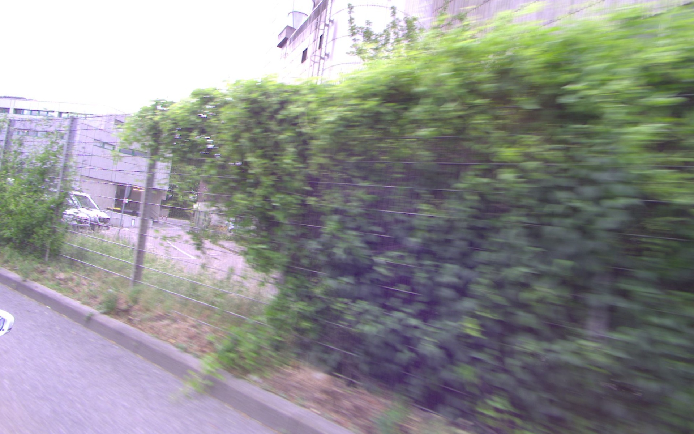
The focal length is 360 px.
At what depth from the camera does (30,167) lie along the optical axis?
21.3ft

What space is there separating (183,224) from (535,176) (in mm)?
3766

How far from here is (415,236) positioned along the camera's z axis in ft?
8.64

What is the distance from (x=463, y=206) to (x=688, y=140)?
4.16ft

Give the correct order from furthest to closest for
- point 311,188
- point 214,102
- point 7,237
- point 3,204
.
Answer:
point 3,204 > point 7,237 > point 214,102 > point 311,188

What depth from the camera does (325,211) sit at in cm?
330

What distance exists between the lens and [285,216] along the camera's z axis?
3394 millimetres

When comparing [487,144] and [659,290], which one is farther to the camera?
[487,144]

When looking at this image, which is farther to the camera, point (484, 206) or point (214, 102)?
point (214, 102)

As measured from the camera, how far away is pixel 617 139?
203cm

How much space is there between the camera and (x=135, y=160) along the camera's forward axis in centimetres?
498

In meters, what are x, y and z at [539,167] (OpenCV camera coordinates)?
(1.19, -0.35, 2.23)

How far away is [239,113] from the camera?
3.37 m

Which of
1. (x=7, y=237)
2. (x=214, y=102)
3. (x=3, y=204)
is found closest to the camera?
(x=214, y=102)

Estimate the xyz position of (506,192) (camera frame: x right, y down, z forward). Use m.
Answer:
(1.09, -0.23, 2.47)

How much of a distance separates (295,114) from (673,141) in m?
2.77

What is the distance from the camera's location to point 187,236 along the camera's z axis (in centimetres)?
431

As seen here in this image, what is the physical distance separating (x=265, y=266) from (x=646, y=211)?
3.08m

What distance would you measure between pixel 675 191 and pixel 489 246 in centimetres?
103

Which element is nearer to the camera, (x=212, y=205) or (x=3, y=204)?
(x=212, y=205)

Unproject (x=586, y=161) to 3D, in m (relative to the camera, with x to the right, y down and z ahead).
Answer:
(1.44, -0.38, 2.16)

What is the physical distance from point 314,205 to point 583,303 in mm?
2181

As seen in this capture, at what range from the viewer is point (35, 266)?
5.48 m
